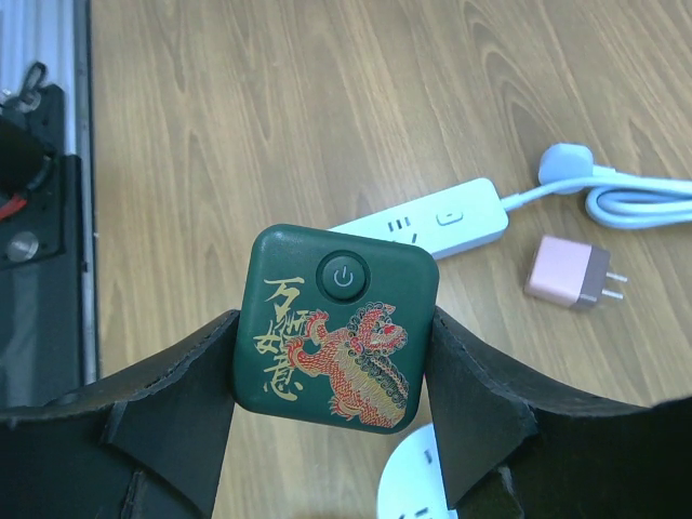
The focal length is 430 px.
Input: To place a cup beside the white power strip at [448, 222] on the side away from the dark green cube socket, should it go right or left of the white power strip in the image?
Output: right
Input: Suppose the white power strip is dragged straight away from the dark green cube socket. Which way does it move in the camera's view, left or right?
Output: right
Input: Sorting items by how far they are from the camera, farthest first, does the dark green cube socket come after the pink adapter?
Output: yes
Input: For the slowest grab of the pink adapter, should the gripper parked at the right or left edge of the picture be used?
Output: left
